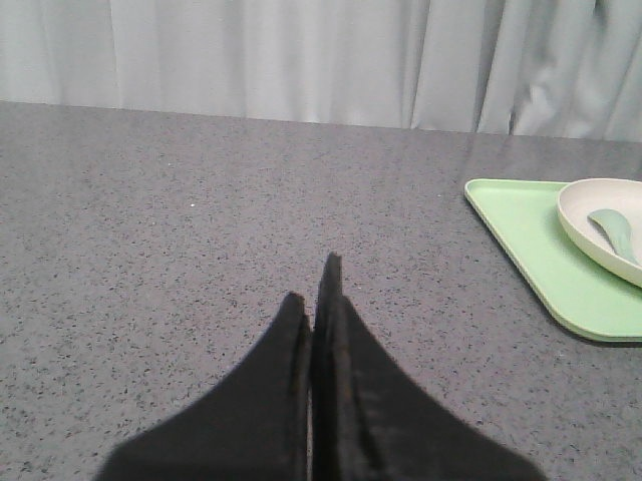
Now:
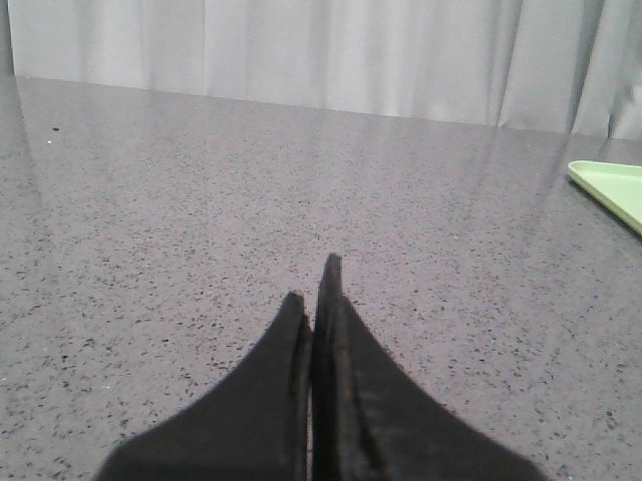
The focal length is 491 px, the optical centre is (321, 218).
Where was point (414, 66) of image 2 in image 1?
[330, 73]
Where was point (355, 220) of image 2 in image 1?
[268, 275]
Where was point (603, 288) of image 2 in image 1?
[475, 333]
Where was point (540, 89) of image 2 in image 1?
[447, 92]
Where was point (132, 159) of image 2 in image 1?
[47, 213]
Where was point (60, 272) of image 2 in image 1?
out of view
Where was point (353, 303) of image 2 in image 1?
hidden
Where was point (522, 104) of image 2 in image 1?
[432, 106]
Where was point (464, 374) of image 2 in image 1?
hidden
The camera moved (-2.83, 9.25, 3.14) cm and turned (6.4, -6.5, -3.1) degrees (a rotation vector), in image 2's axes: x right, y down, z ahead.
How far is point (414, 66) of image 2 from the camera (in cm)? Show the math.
In image 1: (330, 73)
Lens distortion: small
With the camera's turn undone = (330, 73) rotated by (-6.4, 6.5, 3.1) degrees = (391, 132)
Disparity in y = 132 - 66 = 66 px
Pixels from centre = 132 - 218 = -86 px
Depth = (focal length * move down - pixels from centre * move ahead) / disparity = (491 * 9.25 - (-86) * 3.14) / 66 = (4541.75 - (-270.04)) / 66 = 4811.79 / 66 = 72.9 cm
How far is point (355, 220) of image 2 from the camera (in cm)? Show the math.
In image 1: (268, 275)
Lens distortion: small
With the camera's turn undone = (268, 275) rotated by (-6.4, 6.5, 3.1) degrees = (319, 330)
Disparity in y = 330 - 220 = 110 px
Pixels from centre = 330 - 218 = 112 px
Depth = (focal length * move down - pixels from centre * move ahead) / disparity = (491 * 9.25 - 112 * 3.14) / 110 = (4541.75 - 351.68) / 110 = 4190.07 / 110 = 38.1 cm
